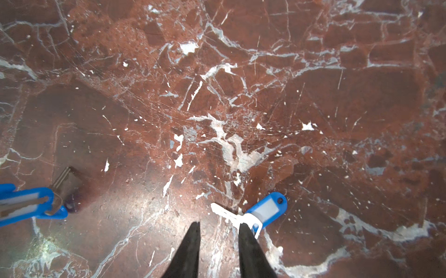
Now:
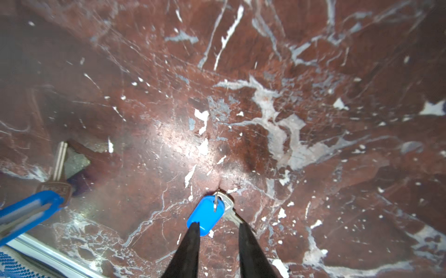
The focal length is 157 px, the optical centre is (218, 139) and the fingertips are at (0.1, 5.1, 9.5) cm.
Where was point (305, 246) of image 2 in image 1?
[264, 246]
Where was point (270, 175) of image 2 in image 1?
[227, 178]
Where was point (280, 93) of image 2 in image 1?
[226, 122]
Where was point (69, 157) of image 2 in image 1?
[68, 178]
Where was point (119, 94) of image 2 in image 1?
[123, 127]
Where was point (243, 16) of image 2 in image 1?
[202, 85]
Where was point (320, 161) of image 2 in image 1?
[257, 163]
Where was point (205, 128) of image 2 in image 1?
[181, 146]
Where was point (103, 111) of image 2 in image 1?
[108, 139]
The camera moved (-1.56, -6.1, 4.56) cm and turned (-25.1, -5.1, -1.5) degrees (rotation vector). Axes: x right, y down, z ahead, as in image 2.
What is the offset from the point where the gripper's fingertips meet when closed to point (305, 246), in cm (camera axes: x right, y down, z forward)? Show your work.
Match in image 1: (264, 246)
Lens distortion: small
Corrected for the turn = (264, 246) rotated by (25.1, 5.1, 1.5) degrees = (269, 167)
Shift in y = 167 - 246 = -79 px
Pixels from centre = 167 - 139 = 28 px
Depth = (focal length * move down - pixels from centre * move ahead) / shift = (157 * (-6.1) - 28 * 4.56) / (-79) = (-957.7 - 127.68) / (-79) = -1085.38 / (-79) = 13.7 cm
Right of the camera: about 7.6 cm
Down from the camera: about 8.7 cm
From the fingertips = (right, down, depth) - fingertips = (7.6, 8.7, 13.7) - (0.1, 5.1, 9.5) = (7.5, 3.6, 4.2) cm
Between the fingers? no
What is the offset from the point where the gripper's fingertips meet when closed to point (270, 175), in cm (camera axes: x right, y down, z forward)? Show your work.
Match in image 1: (227, 178)
Lens distortion: small
Corrected for the turn = (227, 178) rotated by (25.1, 5.1, 1.5) degrees = (241, 108)
Shift in y = 108 - 175 = -67 px
Pixels from centre = 108 - 139 = -31 px
Depth = (focal length * move down - pixels from centre * move ahead) / shift = (157 * (-6.1) - (-31) * 4.56) / (-67) = (-957.7 - (-141.36)) / (-67) = -816.34 / (-67) = 12.2 cm
Right of the camera: about 4.1 cm
Down from the camera: about 2.6 cm
From the fingertips = (right, down, depth) - fingertips = (4.1, 2.6, 12.2) - (0.1, 5.1, 9.5) = (4.0, -2.5, 2.7) cm
Between the fingers? no
